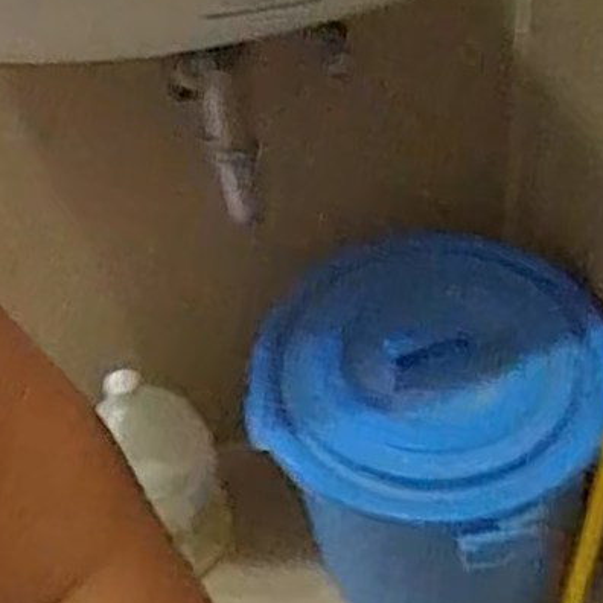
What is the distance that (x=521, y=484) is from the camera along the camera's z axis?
0.926 metres

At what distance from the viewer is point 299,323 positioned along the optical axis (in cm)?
103.8

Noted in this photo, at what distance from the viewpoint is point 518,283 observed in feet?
3.333

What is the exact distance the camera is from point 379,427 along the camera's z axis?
0.960m

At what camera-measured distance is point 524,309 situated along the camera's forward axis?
3.275 ft

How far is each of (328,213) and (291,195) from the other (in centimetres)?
4.5

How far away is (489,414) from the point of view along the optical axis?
0.955 m

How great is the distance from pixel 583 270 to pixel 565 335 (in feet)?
0.258

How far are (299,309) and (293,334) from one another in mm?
32

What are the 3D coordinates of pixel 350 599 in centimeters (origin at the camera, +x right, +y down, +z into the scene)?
(5.7, 33.8, 118.9)

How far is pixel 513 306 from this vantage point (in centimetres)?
100.1

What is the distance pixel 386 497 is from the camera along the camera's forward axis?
93.1 centimetres

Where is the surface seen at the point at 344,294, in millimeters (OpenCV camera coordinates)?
(46, -8, 1052)

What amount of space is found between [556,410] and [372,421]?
173 millimetres

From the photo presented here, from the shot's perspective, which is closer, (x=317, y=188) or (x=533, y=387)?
(x=533, y=387)

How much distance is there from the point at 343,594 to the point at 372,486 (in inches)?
11.94

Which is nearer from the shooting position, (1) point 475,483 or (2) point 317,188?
(1) point 475,483

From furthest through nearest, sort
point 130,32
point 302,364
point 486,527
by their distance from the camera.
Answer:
point 302,364 → point 486,527 → point 130,32

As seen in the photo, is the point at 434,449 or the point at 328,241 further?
the point at 328,241

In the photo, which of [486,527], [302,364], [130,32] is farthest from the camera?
[302,364]

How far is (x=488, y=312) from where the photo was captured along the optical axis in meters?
1.008

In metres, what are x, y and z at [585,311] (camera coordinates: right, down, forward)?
(0.282, 0.009, 0.993)
